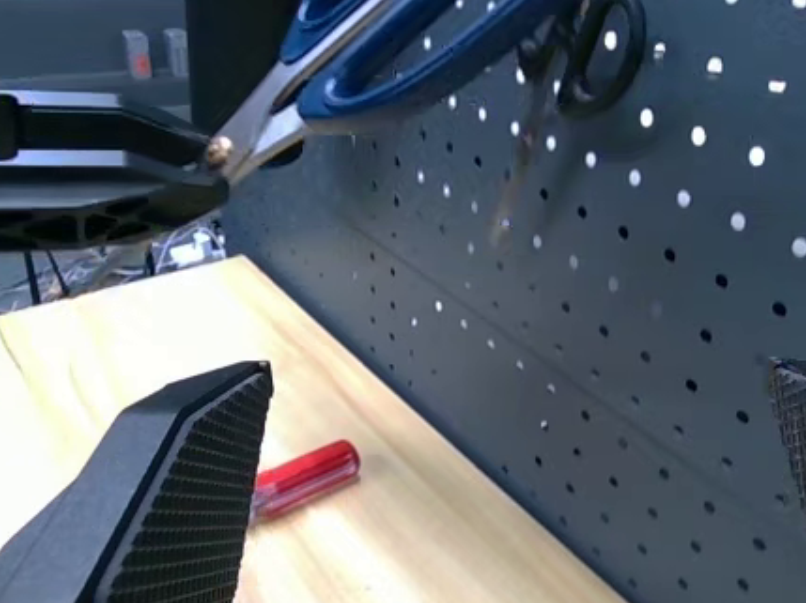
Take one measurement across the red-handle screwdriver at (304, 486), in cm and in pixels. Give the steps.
True span ≈ 2.6 cm
Endpoints: (292, 459), (311, 502)
Apparent span = √((311 - 292)² + (502 - 459)²) = 47 px
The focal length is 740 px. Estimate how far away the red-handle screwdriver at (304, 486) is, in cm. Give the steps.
Depth = focal length × true span / apparent span = 740 × 2.6 / 47 = 40.9 cm
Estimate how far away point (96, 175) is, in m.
0.180
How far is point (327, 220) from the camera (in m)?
0.504
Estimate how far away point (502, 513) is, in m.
0.401
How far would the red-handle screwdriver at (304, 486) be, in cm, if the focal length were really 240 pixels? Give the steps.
Depth = focal length × true span / apparent span = 240 × 2.6 / 47 = 13.3 cm
